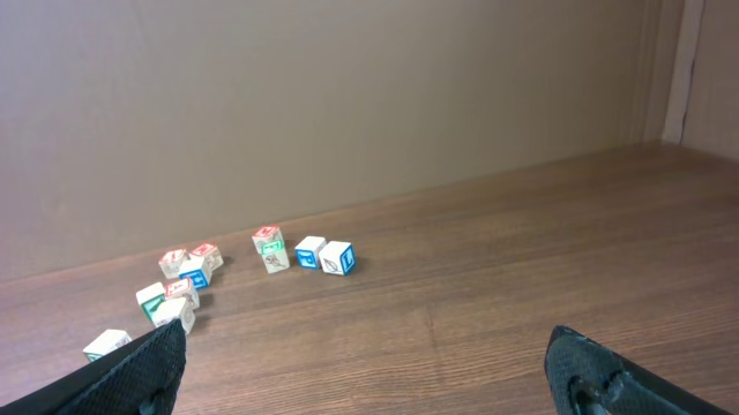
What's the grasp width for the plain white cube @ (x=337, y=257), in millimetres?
42 mm

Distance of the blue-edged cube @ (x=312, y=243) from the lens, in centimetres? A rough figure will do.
49 cm

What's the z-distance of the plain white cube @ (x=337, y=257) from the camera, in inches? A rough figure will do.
18 in

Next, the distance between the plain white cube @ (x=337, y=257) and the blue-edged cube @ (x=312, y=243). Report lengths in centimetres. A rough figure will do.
5 cm

